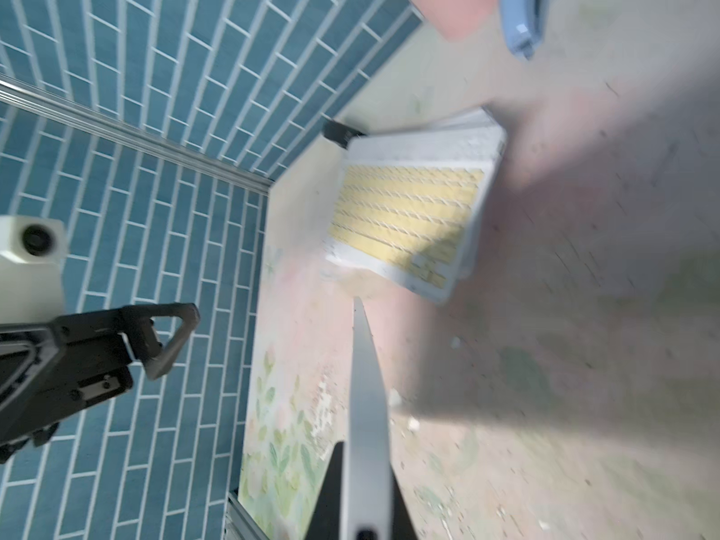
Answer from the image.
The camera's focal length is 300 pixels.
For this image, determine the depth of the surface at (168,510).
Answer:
around 59.2cm
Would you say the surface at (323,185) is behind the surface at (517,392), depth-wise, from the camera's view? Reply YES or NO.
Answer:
YES
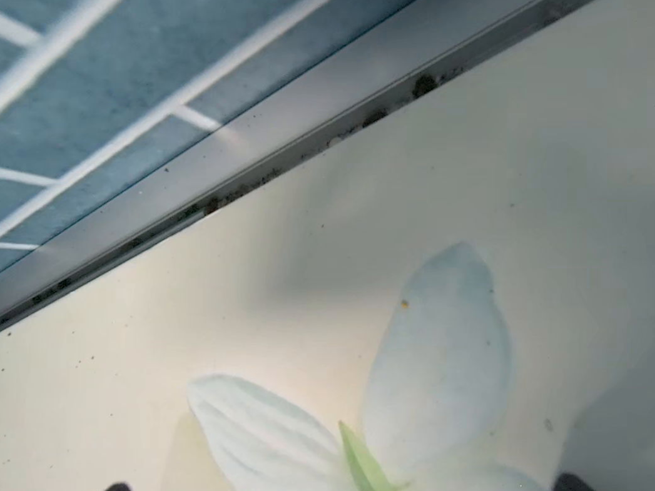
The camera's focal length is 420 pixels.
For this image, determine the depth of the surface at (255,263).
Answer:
around 14.1cm
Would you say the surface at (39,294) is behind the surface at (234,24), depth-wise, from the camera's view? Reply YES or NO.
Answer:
YES
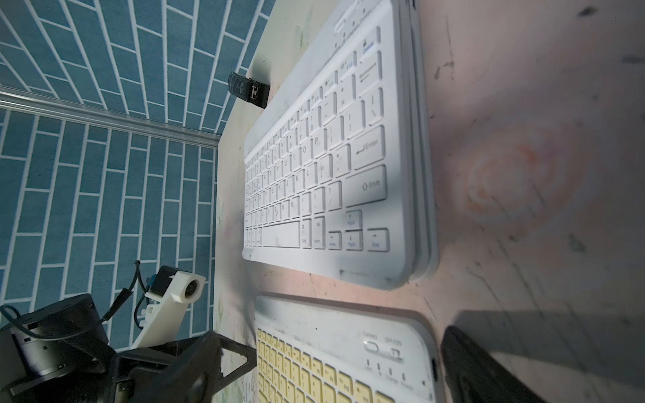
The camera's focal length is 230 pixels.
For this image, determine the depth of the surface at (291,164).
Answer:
around 17.9cm
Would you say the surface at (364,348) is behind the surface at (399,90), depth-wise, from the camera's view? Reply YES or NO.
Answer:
YES
